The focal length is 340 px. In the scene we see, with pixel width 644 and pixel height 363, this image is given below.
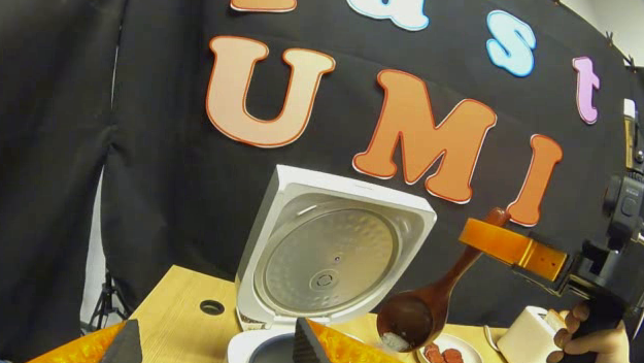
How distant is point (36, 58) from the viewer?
1.430ft

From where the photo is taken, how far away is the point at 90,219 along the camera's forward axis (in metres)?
0.81

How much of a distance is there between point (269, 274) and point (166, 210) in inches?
26.97

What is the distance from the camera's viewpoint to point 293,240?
368 mm

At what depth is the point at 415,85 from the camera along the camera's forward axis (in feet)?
2.65

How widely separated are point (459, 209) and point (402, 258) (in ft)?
1.73

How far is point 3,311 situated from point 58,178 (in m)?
0.42

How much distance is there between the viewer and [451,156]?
0.84 meters

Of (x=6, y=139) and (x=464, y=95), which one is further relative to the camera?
(x=464, y=95)

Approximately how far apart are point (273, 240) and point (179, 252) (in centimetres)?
72.9

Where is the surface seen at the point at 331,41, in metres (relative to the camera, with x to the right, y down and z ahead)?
(0.047, -0.403, 0.787)

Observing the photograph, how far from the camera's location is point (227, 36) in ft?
2.54

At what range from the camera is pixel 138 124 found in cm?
81.0

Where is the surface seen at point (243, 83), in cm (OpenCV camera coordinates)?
(-18.9, -29.1, 80.1)

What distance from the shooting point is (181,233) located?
92.6 cm

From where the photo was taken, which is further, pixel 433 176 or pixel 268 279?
pixel 433 176

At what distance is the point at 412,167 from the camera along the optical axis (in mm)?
846

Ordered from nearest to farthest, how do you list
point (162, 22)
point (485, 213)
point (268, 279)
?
point (268, 279) → point (162, 22) → point (485, 213)

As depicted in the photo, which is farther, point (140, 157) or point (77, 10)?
point (140, 157)

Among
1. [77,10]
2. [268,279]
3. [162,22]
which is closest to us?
[268,279]

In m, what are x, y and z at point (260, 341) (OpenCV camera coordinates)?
(-0.065, 0.231, 0.370)

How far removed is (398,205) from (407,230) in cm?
5.2

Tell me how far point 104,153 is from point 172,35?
17.39 inches
